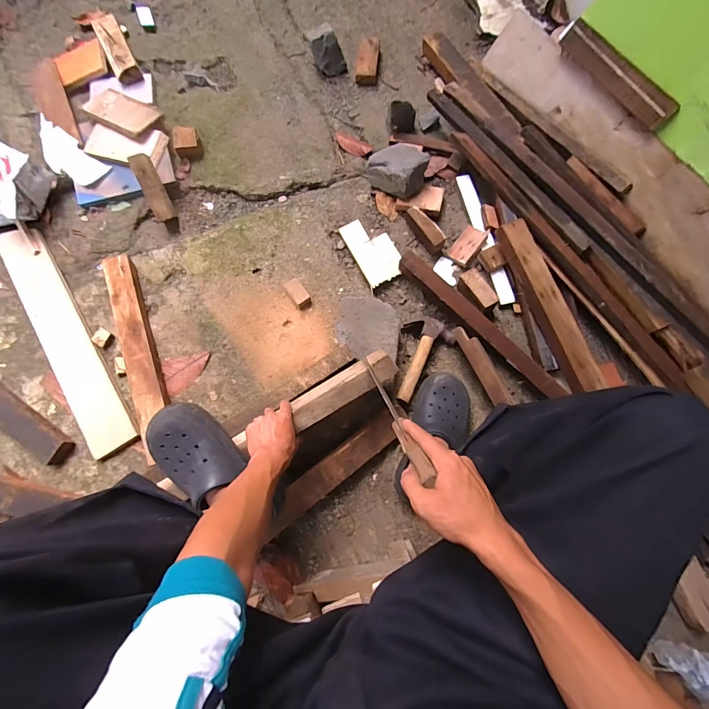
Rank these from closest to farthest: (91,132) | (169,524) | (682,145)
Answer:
(169,524) < (682,145) < (91,132)

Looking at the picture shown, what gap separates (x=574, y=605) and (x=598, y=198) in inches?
32.67

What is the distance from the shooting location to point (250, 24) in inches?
43.83

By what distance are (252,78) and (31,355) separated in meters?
0.948

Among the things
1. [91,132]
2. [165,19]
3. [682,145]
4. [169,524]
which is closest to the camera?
[169,524]

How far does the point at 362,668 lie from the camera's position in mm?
341

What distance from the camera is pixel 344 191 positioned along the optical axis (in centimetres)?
97.7

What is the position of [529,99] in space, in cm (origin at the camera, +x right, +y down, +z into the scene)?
(43.7, -63.7, 93.1)

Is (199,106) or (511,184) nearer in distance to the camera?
(511,184)

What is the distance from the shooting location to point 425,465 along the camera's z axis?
413 mm

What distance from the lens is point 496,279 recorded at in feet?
2.931

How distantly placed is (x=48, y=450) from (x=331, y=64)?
118.3 cm

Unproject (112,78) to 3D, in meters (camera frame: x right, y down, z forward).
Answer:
(-0.664, -0.758, 1.023)

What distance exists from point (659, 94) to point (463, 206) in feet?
1.349

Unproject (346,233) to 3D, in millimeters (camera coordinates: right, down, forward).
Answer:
(-20, -301, 929)

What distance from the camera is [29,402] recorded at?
84.7cm

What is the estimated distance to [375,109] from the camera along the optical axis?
3.352 ft

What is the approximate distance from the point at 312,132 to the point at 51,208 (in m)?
0.710

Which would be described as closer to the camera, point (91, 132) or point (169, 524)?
point (169, 524)

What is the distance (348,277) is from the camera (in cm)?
91.8

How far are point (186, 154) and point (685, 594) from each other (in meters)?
1.498

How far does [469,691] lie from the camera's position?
13.53 inches

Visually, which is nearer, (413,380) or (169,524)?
(169,524)
